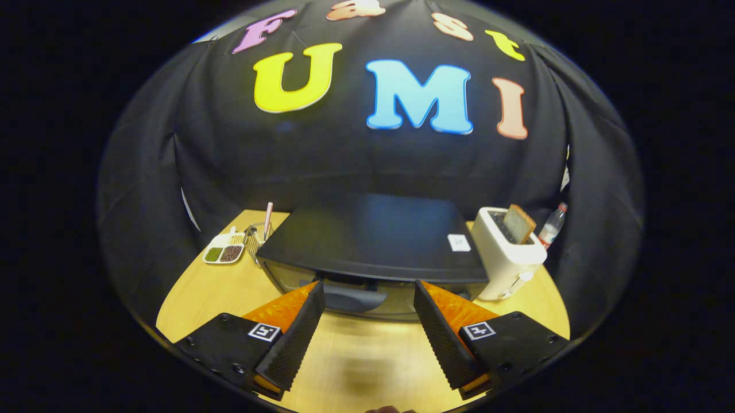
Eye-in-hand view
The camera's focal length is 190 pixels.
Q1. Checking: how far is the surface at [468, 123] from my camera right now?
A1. 521 mm.

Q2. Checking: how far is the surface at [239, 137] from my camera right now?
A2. 531 mm.

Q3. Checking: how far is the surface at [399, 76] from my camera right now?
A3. 450 mm.

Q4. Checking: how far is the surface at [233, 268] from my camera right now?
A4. 354 mm.

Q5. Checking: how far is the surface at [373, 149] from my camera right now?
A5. 581 mm.

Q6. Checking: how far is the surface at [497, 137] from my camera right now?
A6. 536 mm.

